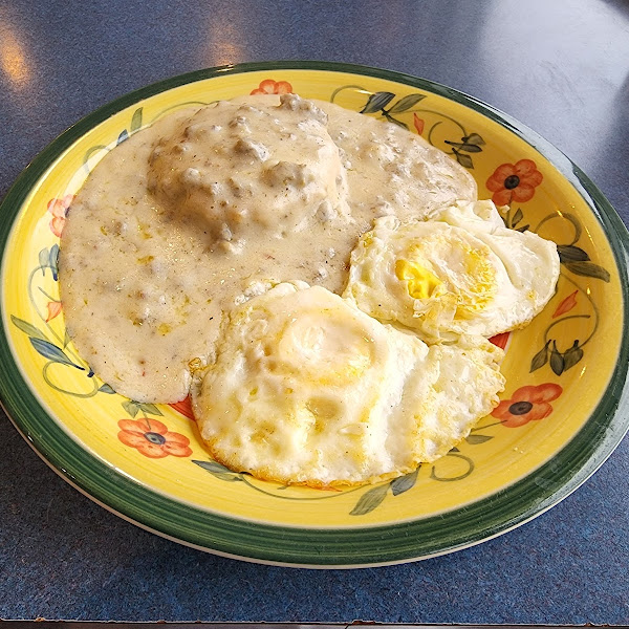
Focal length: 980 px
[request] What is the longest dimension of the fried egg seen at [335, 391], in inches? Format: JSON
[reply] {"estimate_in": 4.7}
